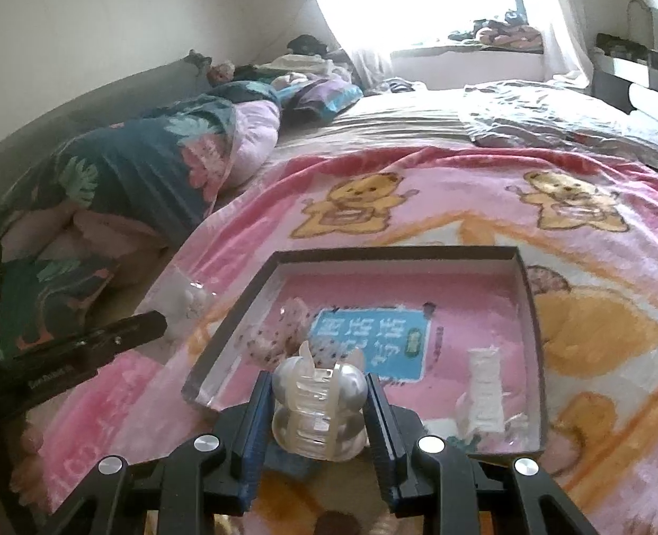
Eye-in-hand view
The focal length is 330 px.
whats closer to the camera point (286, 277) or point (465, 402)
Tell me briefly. Point (465, 402) is in front.
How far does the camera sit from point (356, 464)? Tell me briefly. Looks like 8.3 inches.
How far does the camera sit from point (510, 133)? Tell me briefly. The camera is 25.2 inches from point (510, 133).
